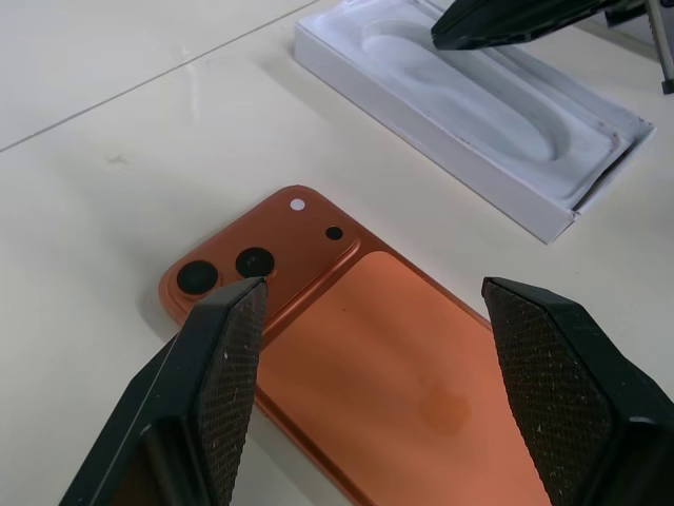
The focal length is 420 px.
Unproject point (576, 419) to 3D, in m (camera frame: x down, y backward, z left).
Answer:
(0.026, -0.064, -0.037)

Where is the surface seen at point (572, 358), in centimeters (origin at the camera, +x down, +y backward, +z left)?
(1.7, -6.5, -3.7)

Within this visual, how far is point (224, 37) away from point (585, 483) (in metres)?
0.280

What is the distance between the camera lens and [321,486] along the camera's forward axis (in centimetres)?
11.9

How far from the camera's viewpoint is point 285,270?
5.91 inches

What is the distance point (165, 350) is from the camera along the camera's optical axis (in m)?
0.068

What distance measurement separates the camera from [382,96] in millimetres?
209

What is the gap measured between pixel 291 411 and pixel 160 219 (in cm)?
10.1

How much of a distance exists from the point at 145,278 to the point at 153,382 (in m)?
0.106

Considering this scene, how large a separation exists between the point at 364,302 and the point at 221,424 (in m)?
0.088

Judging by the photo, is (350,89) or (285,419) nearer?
(285,419)

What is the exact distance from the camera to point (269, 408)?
120 millimetres

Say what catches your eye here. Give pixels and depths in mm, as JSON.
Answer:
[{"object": "white insert", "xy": [474, 95], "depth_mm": 240}, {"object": "white box", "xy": [421, 127], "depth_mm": 202}]

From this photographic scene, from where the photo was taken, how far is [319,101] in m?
0.230

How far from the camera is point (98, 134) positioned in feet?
0.646

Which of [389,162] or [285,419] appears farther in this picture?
[389,162]

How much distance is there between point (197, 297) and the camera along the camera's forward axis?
14.1cm
